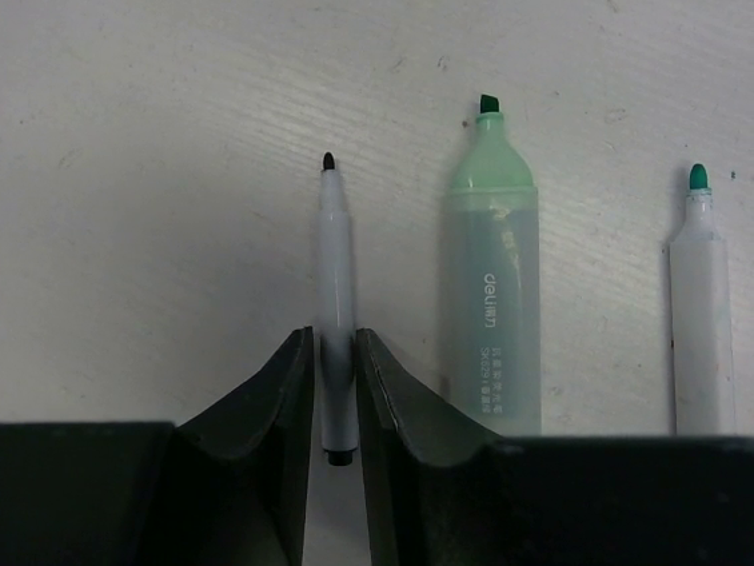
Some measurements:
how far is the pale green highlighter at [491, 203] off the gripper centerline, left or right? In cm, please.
4.1 cm right
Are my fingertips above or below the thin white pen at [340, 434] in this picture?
above
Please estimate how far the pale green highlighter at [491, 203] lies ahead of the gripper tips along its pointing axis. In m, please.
0.015 m
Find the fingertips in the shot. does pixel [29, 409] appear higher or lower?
lower
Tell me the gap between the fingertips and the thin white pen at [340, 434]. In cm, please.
3.1 cm
